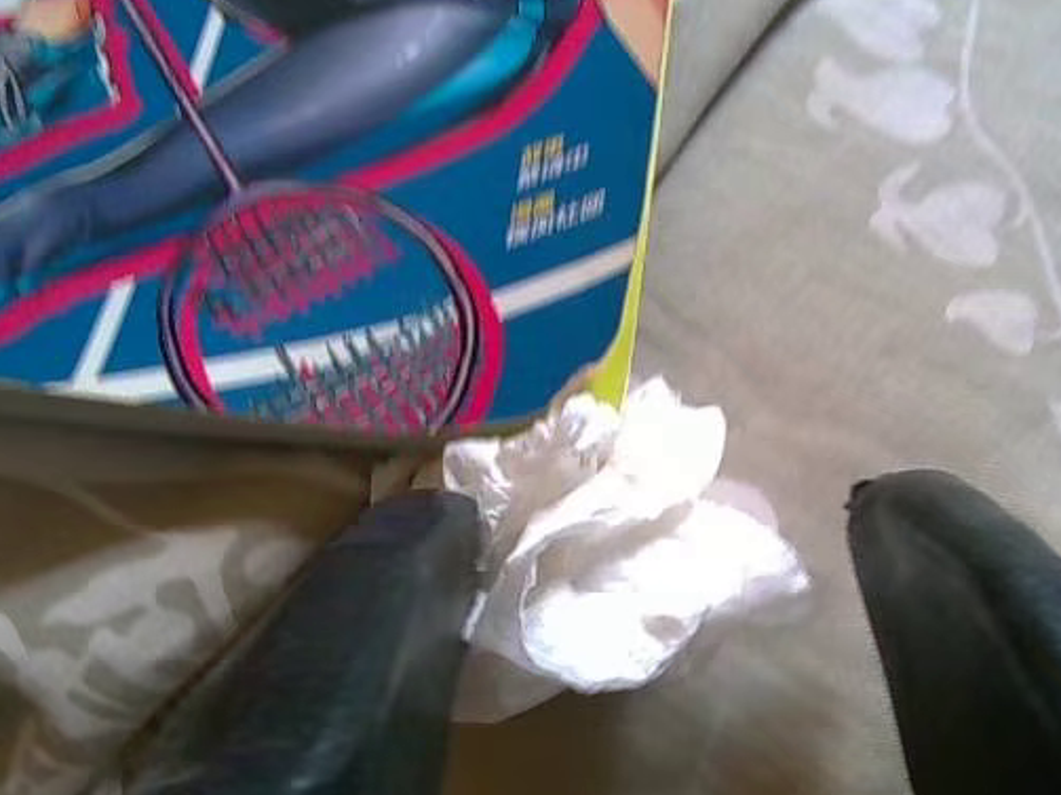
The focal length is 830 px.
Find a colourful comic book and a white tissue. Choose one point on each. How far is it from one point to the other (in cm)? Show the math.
Colourful comic book: pixel (336, 207), depth ≈ 11.7 cm
White tissue: pixel (621, 545), depth ≈ 10.3 cm
Offset across the image ≈ 6.2 cm
Depth offset = 11.7 − 10.3 = 1.4 cm
Distance = √(offset across the image² + depth offset²) = √(6.2² + 1.4²) = 6.4 cm
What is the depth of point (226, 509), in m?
0.107
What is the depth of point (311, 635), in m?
0.063
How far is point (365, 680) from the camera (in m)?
0.061
